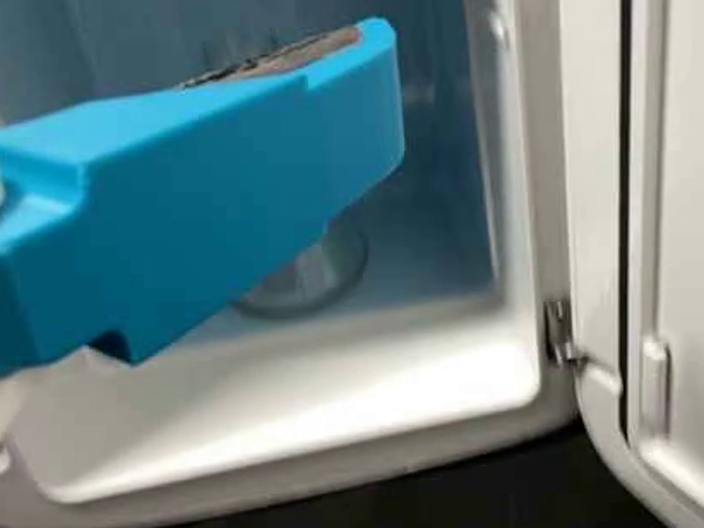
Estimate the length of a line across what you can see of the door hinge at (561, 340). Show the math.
Physical span ≈ 2.7 cm
Endpoints: (550, 301), (569, 365)
Span in pixels = √((569 − 550)² + (365 − 301)²) = 67 px
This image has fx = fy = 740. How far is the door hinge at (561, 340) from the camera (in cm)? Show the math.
Depth = focal length × physical span / span in pixels = 740 × 2.7 / 67 = 29.8 cm
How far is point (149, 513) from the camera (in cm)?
32.9
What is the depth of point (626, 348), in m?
0.28
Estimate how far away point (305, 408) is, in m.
0.35
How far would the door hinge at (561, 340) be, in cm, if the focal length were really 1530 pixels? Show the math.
Depth = focal length × physical span / span in pixels = 1530 × 2.7 / 67 = 61.7 cm
